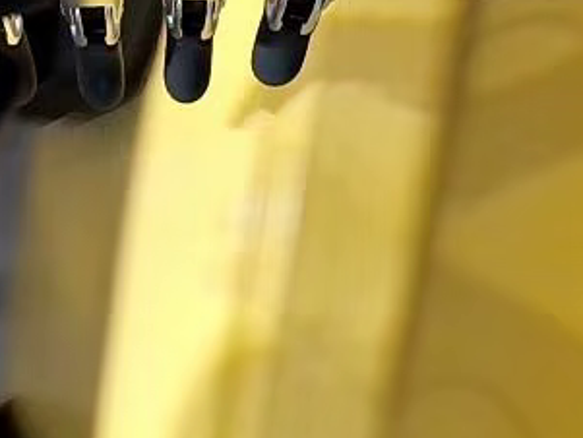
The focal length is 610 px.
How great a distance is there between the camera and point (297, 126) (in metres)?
0.182

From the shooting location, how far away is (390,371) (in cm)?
19.9

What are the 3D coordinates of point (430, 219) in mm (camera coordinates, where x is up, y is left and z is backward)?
(0, -40, -197)

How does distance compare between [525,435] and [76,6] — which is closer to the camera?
[76,6]

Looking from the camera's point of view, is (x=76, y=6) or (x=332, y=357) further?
(x=332, y=357)

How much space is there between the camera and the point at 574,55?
17.4cm

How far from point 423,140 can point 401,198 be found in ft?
0.059

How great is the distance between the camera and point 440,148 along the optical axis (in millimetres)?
194

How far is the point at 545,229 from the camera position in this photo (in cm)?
17.8

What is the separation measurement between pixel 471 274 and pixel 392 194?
0.031 metres

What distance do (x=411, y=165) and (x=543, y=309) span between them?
0.050m

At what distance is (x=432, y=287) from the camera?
0.199 m

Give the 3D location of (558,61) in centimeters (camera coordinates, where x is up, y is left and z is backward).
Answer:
(4.1, -6.7, -17.6)

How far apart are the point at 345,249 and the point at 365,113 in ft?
0.131

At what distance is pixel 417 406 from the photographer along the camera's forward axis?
202mm

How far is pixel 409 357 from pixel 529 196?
5.9 centimetres

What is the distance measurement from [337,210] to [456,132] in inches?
1.64

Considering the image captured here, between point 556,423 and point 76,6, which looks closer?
point 76,6

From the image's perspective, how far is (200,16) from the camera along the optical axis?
0.478 ft

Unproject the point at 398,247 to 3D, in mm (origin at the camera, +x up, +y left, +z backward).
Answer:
(-8, -30, -193)

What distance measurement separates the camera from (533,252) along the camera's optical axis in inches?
7.09
